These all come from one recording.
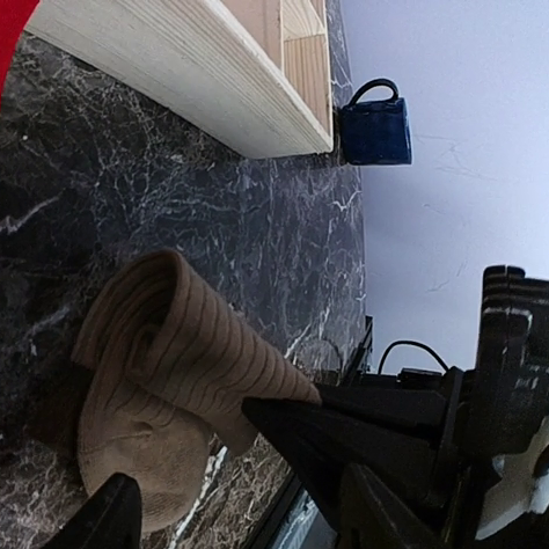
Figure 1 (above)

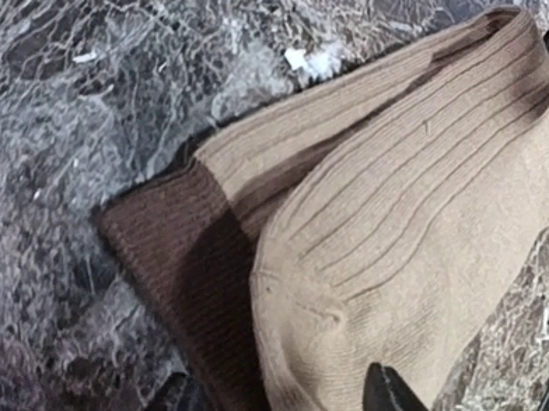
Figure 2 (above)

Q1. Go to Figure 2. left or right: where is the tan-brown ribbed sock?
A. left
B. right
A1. B

